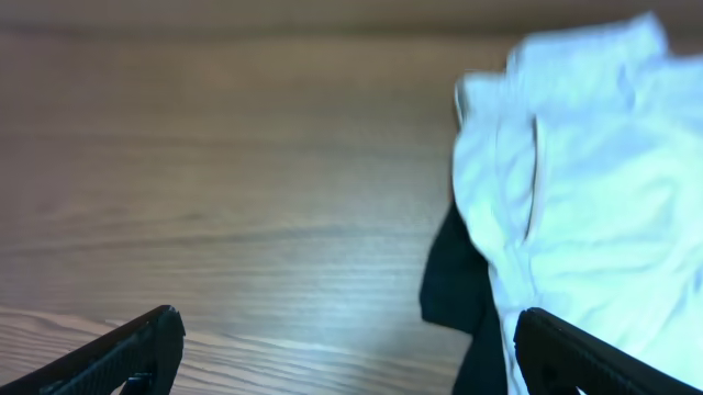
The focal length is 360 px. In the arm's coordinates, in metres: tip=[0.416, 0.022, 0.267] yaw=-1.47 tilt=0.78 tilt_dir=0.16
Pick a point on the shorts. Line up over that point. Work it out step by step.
Shorts: pixel (581, 188)
Where the gripper would land: (366, 326)
Offset right in the picture ≈ 0.191 m
Offset up in the picture ≈ 0.114 m
Picture right, in the arm's axes = (cos(yaw), sin(yaw)) = (cos(-1.47), sin(-1.47)) = (0.101, -0.995)
Picture up, in the arm's axes = (-sin(yaw), cos(yaw)) = (0.995, 0.101)
Move = offset right × picture right + offset up × picture up = 0.191 × (0.101, -0.995) + 0.114 × (0.995, 0.101) = (0.133, -0.179) m
Target = tip + move = (0.416, 0.022) + (0.133, -0.179) = (0.549, -0.157) m
Length of the move = √(0.133² + (-0.179)²) = 0.223 m
Lined up before the move (within 0.02 m)? 0.223 ≥ 0.02, so no
